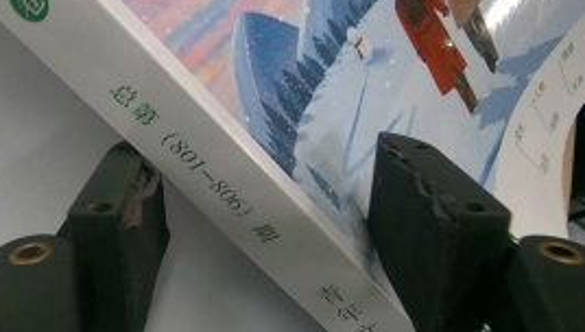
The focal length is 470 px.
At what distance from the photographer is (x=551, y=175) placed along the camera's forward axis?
21.1 centimetres

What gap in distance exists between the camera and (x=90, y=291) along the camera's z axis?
0.239 ft

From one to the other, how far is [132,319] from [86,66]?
0.04m

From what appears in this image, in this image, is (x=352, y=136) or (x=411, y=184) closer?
(x=411, y=184)

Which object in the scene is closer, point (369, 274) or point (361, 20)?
point (369, 274)

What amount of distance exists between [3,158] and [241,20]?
0.07 metres

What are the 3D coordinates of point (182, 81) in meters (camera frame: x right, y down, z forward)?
(-0.019, -0.015, 0.081)

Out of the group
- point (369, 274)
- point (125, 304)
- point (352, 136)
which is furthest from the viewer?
point (352, 136)

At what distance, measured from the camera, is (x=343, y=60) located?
4.90 inches

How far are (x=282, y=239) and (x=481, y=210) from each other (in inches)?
1.42

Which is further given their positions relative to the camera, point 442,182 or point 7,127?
point 7,127

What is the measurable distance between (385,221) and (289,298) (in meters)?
0.04

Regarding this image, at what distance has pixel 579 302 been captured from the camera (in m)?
0.06

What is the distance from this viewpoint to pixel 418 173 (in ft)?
0.28

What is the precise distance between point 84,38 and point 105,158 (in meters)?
0.03

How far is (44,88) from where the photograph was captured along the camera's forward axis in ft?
0.39

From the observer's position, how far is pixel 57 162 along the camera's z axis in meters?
0.11

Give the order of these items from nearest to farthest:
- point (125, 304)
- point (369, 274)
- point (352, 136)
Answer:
point (125, 304) → point (369, 274) → point (352, 136)

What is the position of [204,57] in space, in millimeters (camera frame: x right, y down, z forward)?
(-18, -22, 95)

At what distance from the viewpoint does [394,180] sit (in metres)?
0.09

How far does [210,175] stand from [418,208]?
1.47 inches

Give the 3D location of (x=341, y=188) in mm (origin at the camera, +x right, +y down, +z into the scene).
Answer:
(11, 5, 107)

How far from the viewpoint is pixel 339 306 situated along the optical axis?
0.10 metres
